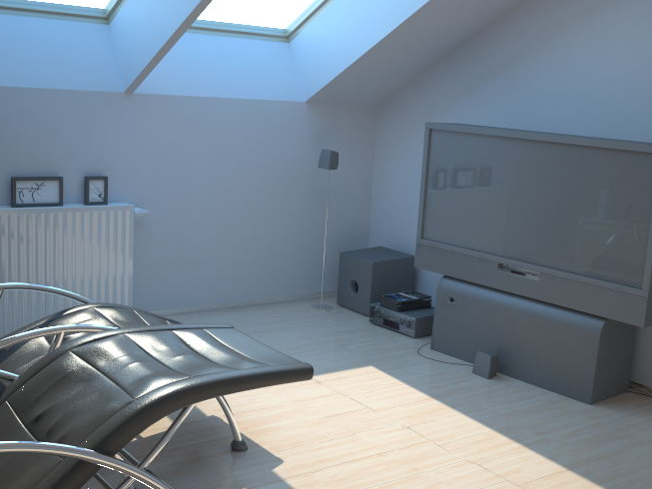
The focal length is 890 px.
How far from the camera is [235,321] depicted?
6.11m

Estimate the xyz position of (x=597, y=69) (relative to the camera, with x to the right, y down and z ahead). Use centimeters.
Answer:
(162, -105, 521)

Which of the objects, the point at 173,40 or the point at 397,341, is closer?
the point at 173,40

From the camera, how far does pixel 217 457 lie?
392 cm

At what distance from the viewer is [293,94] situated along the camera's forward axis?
255 inches

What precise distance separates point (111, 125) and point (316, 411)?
2397 mm

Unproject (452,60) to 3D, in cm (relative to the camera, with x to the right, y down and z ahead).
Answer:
(89, -130, 621)

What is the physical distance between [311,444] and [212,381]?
1.44 metres

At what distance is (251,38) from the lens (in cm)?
646

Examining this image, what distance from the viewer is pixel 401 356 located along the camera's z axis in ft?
18.1

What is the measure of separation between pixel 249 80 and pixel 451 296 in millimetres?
2141

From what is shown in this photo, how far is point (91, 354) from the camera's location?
10.1ft

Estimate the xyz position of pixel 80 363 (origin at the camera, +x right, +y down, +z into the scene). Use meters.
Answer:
(-0.83, 0.41, 3.06)

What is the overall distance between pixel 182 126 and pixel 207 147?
0.77 ft

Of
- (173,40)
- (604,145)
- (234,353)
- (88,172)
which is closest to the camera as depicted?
(234,353)

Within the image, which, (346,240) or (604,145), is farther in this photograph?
(346,240)

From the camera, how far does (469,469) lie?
3905mm

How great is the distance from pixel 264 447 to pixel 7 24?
123 inches

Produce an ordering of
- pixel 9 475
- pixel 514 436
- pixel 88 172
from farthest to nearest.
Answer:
pixel 88 172 > pixel 514 436 > pixel 9 475

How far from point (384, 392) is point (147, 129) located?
2382 mm

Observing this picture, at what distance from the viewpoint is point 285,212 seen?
6.59m

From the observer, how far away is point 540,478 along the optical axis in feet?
12.6

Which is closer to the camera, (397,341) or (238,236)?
(397,341)
